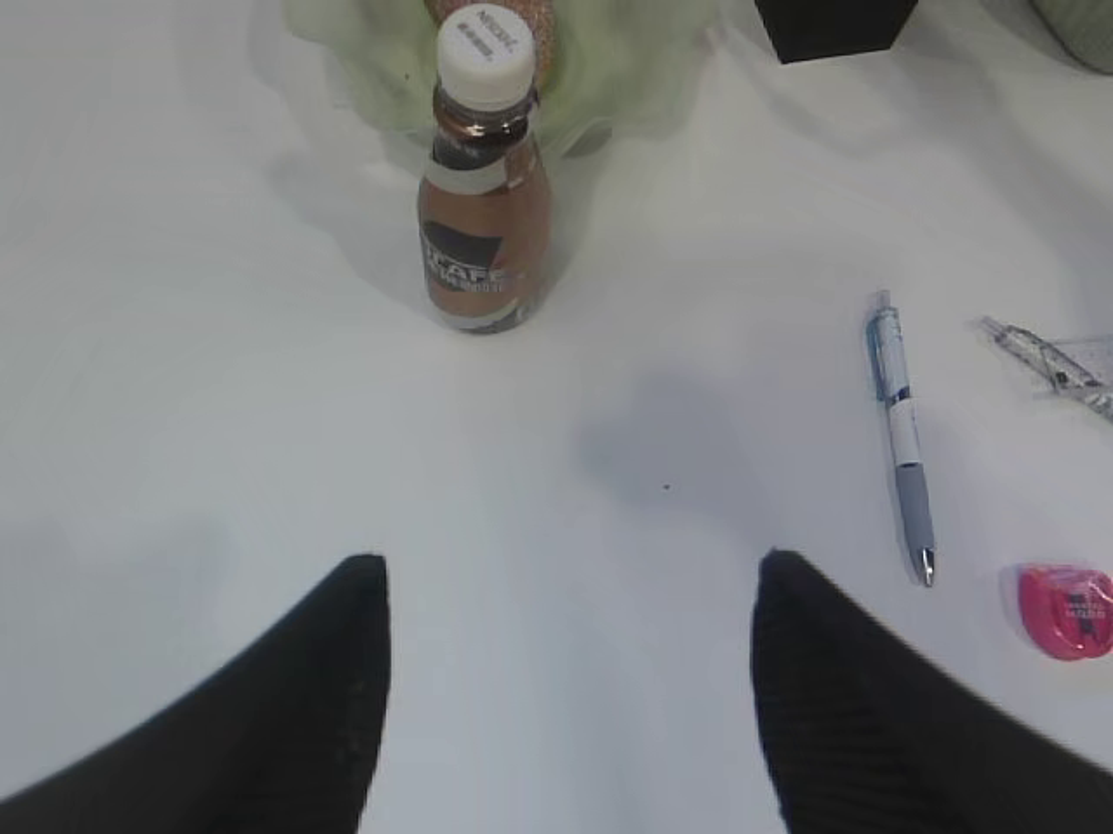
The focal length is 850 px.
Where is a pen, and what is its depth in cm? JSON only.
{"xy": [901, 435], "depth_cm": 40.8}
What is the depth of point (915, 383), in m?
0.43
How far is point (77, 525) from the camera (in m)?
0.37
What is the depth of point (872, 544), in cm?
39.4
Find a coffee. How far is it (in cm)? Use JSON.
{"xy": [482, 193], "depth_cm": 32.1}
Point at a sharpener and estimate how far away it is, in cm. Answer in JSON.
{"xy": [1065, 608], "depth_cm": 37.2}
